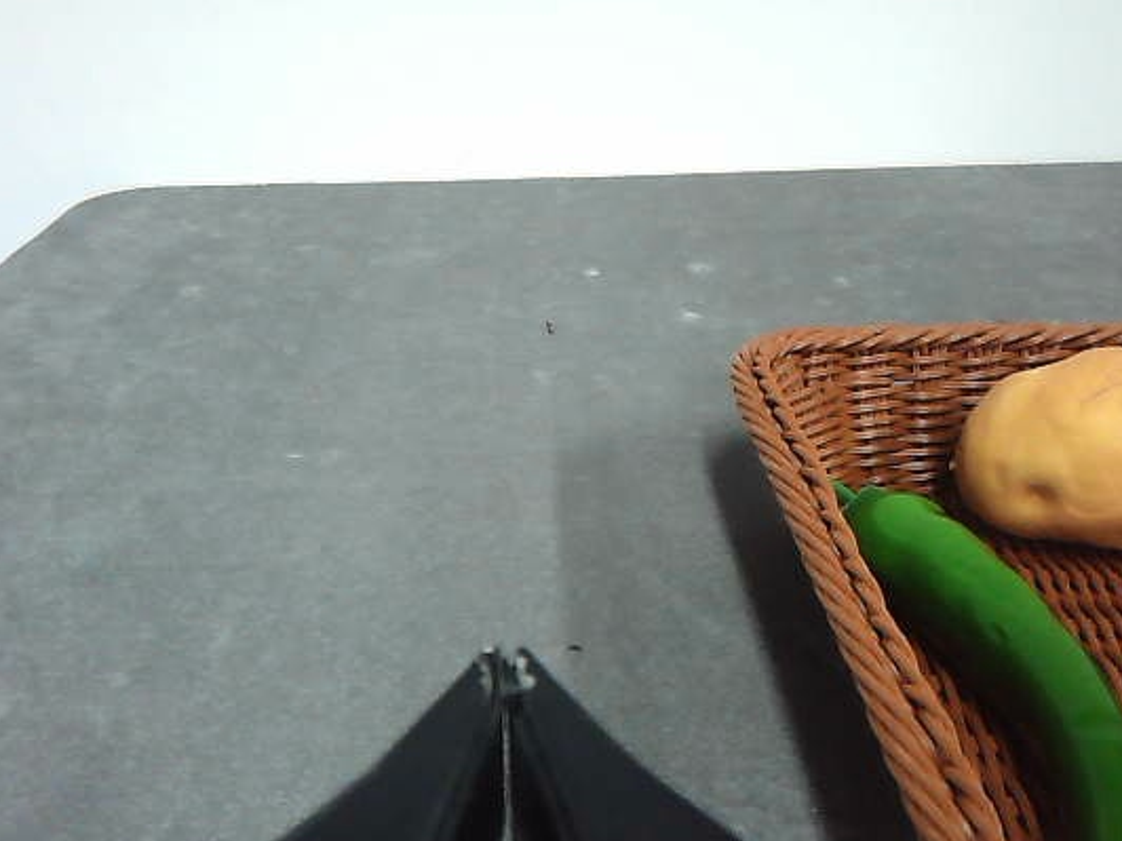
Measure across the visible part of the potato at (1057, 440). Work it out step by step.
True span ≈ 5.7 cm
Opposite edges: (1057, 361), (1057, 538)
Span in pixels = 538 - 361 = 177 px
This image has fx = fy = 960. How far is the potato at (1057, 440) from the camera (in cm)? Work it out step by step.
Depth = focal length × true span / span in pixels = 960 × 5.7 / 177 = 30.9 cm
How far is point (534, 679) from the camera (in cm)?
11.9
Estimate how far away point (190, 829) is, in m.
0.253
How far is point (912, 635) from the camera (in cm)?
28.0
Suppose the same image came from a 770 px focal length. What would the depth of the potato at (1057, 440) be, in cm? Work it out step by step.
Depth = focal length × true span / span in pixels = 770 × 5.7 / 177 = 24.8 cm
